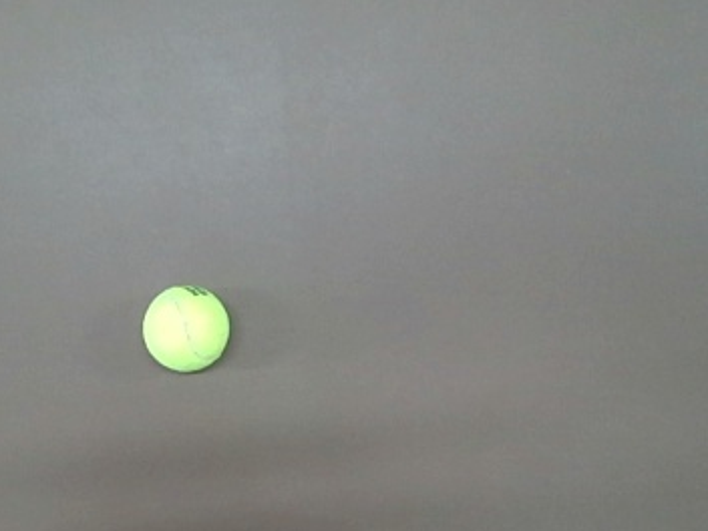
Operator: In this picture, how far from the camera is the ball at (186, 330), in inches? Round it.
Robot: 23 inches
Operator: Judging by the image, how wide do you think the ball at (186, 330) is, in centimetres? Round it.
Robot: 7 centimetres
